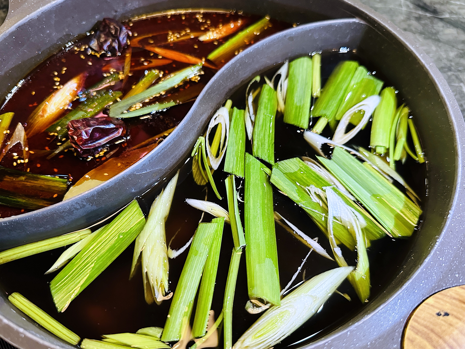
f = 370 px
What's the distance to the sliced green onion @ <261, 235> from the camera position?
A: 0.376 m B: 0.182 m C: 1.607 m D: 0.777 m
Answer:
B
